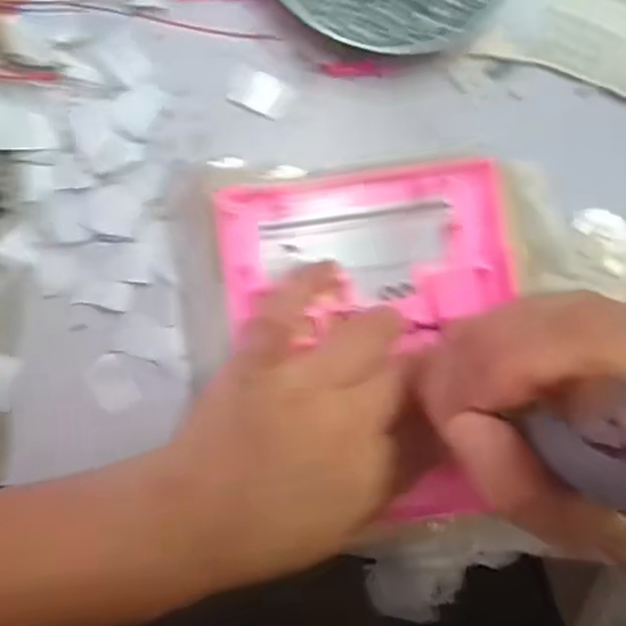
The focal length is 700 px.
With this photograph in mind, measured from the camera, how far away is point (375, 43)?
0.361 m

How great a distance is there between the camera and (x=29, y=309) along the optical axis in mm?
349

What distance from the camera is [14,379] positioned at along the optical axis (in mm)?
349

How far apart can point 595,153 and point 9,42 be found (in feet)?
1.016

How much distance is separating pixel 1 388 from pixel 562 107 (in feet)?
1.074

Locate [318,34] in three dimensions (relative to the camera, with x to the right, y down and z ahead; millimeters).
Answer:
(3, -143, 356)

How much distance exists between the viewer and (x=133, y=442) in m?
0.359

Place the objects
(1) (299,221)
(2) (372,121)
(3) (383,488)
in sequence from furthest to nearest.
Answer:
(2) (372,121) → (1) (299,221) → (3) (383,488)

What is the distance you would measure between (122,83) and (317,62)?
102 mm

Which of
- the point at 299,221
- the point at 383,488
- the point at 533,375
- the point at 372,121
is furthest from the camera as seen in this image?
the point at 372,121

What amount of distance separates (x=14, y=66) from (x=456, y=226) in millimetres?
233

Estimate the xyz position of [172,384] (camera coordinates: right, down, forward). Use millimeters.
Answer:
(-73, 37, 360)

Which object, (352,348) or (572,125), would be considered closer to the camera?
(352,348)

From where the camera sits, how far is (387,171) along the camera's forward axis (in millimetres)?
342

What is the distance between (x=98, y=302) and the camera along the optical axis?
35.6cm

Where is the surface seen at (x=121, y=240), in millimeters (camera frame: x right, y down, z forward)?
(-100, -38, 355)

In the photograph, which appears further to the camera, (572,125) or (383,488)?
(572,125)

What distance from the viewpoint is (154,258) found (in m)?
0.357

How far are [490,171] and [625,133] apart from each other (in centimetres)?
10.1

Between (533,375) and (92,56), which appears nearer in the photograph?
(533,375)

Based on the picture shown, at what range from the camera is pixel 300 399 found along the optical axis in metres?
0.280

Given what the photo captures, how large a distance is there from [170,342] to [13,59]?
0.164 meters

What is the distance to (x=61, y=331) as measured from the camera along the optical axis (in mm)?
353
